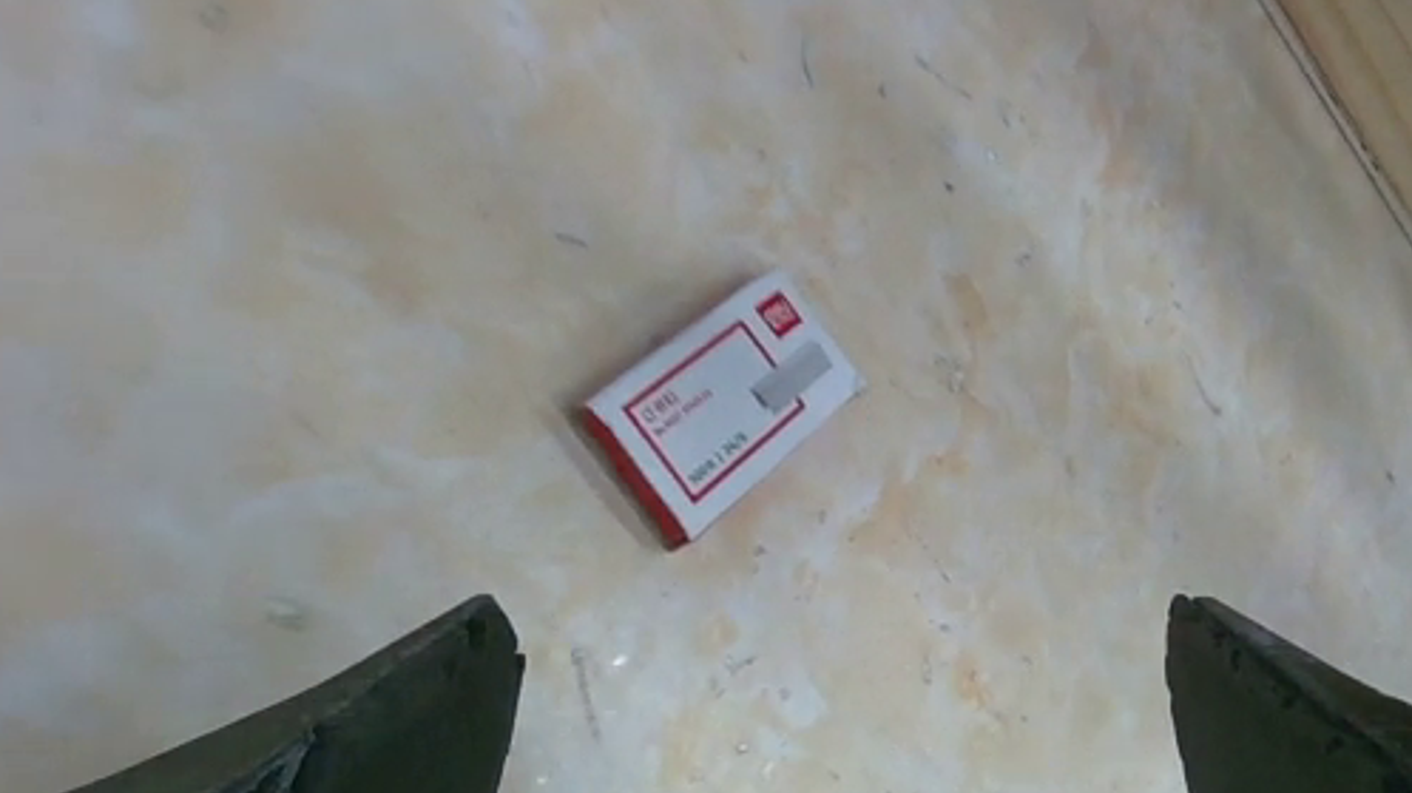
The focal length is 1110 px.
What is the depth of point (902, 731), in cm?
28.2
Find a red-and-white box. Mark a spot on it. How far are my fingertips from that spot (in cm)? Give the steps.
Where the fingertips would meet: at (842, 628), depth ≈ 14.9 cm
Red-and-white box: at (737, 390), depth ≈ 26.3 cm
Forward = object depth − fingertip depth = 26.3 − 14.9 = 11.4 cm
Right of the fingertips ≈ -2.4 cm
Down from the fingertips ≈ -4.1 cm
Straight-line distance = √(forward² + right² + down²) = √(11.4² + (-2.4)² + (-4.1)²) = 12.4 cm
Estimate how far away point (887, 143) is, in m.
0.330
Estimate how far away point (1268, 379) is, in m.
0.426
